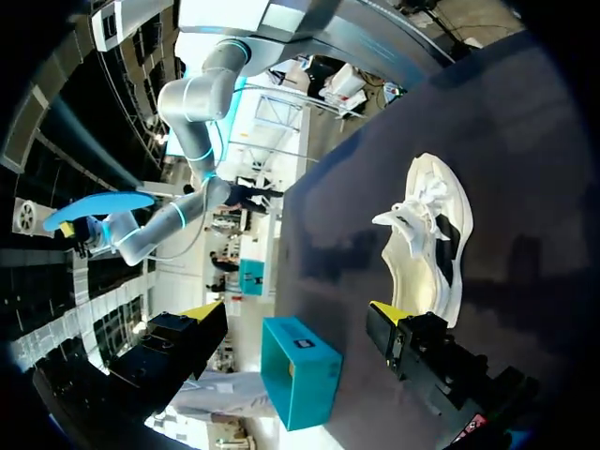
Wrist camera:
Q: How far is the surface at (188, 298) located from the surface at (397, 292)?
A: approximately 283.1 in
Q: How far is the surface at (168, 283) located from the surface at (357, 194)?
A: approximately 283.5 in
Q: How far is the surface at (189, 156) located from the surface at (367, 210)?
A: approximately 20.5 in
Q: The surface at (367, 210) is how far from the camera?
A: approximately 18.3 in
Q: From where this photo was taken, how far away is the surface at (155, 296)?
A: approximately 213.3 in
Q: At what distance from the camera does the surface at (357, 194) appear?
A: approximately 20.0 in
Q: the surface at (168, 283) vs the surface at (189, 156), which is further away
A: the surface at (168, 283)
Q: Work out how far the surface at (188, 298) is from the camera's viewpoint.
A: approximately 229.2 in
